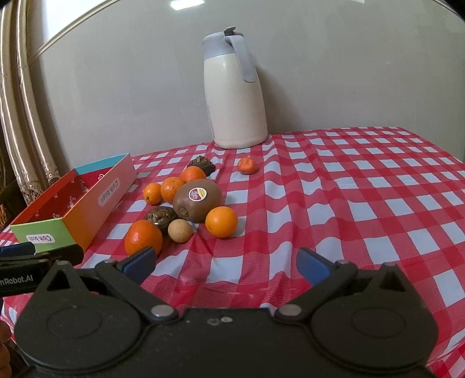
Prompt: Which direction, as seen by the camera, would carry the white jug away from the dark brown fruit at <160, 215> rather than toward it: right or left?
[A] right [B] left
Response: A

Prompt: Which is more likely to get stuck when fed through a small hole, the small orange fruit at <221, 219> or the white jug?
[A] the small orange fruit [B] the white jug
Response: B

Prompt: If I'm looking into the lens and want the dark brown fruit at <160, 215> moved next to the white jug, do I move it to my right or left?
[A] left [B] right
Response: A

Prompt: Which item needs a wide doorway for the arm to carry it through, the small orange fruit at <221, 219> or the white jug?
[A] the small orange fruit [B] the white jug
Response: B

